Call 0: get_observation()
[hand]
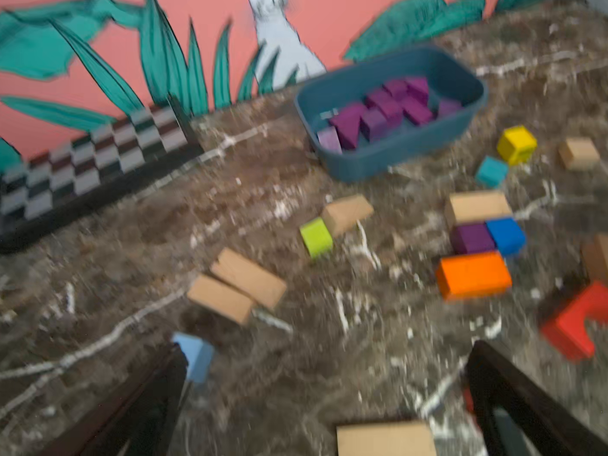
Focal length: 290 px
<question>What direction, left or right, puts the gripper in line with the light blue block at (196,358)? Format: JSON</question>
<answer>{"estimate": "left"}</answer>
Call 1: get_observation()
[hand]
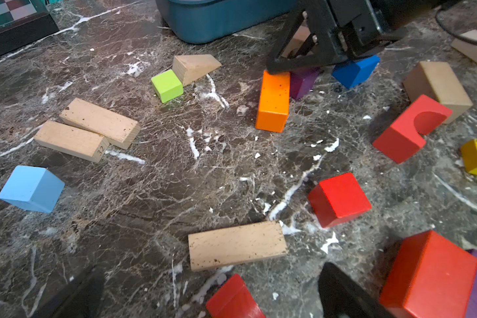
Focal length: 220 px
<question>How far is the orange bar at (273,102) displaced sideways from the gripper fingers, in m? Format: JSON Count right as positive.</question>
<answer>{"right_m": 0.065}</answer>
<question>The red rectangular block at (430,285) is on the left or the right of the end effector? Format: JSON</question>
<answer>{"estimate": "right"}</answer>
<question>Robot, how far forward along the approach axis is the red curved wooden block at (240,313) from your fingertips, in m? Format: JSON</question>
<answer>{"estimate_m": 0.024}</answer>
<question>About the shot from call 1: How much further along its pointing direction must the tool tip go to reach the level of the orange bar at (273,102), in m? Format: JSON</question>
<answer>{"estimate_m": 0.159}</answer>
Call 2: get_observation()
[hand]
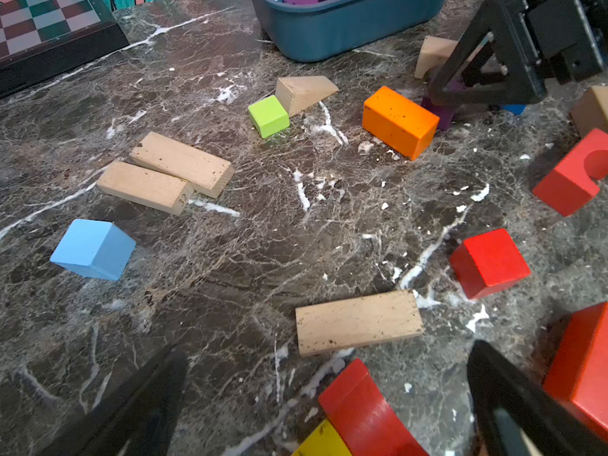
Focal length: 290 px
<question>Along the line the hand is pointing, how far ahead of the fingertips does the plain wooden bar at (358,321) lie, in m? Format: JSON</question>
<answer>{"estimate_m": 0.061}</answer>
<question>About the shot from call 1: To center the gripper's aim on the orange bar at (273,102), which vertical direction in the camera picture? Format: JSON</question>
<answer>{"estimate": "up"}</answer>
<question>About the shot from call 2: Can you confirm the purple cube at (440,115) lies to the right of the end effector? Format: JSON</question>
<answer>{"estimate": true}</answer>
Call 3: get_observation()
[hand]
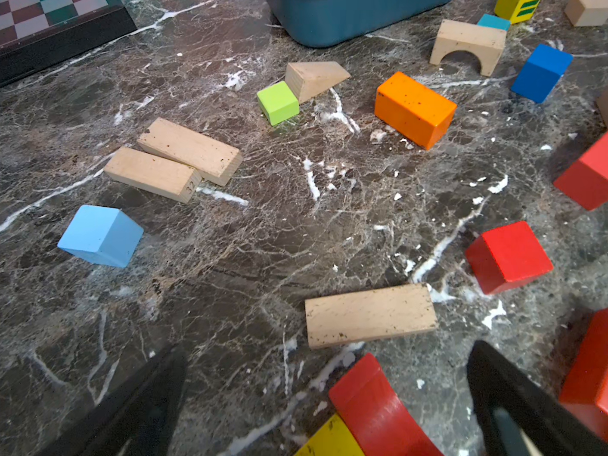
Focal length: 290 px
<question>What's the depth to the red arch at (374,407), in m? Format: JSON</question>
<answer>{"estimate_m": 0.147}</answer>
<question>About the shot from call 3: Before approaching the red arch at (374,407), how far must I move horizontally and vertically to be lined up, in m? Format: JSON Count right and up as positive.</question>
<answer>{"right_m": 0.025, "up_m": -0.070}</answer>
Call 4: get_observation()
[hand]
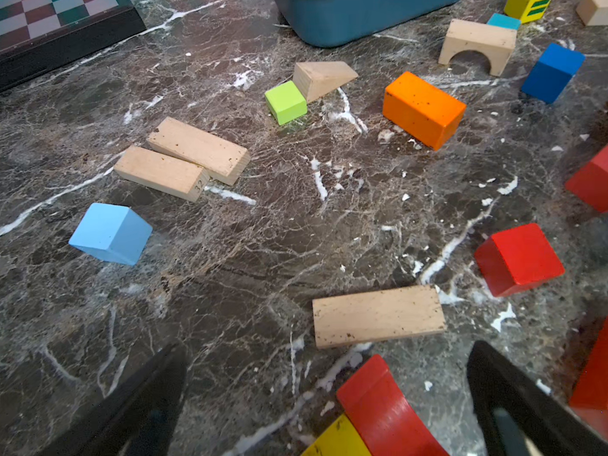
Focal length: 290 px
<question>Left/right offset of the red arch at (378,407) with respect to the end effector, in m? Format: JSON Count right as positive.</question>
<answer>{"right_m": 0.027}</answer>
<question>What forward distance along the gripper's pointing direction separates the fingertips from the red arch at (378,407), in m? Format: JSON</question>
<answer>{"estimate_m": 0.022}</answer>
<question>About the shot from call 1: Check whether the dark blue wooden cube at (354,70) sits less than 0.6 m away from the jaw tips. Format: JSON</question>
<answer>{"estimate": true}</answer>
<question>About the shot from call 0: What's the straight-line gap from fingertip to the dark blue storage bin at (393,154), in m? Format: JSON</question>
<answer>{"estimate_m": 0.303}</answer>
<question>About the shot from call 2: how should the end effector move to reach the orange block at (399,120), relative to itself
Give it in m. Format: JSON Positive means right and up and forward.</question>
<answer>{"right_m": 0.062, "up_m": 0.029, "forward_m": 0.177}</answer>
